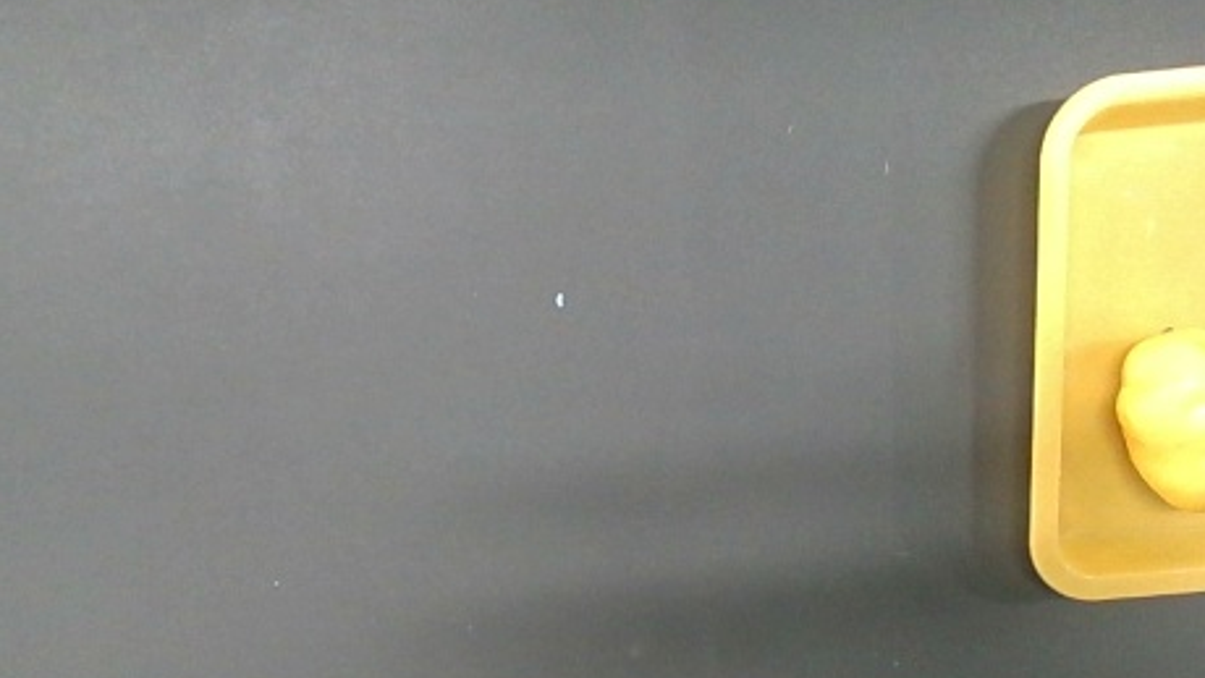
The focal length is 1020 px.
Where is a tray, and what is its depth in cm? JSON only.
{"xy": [1169, 166], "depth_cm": 51.2}
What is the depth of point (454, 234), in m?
0.527
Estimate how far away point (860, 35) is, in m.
0.503
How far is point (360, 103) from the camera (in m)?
0.513
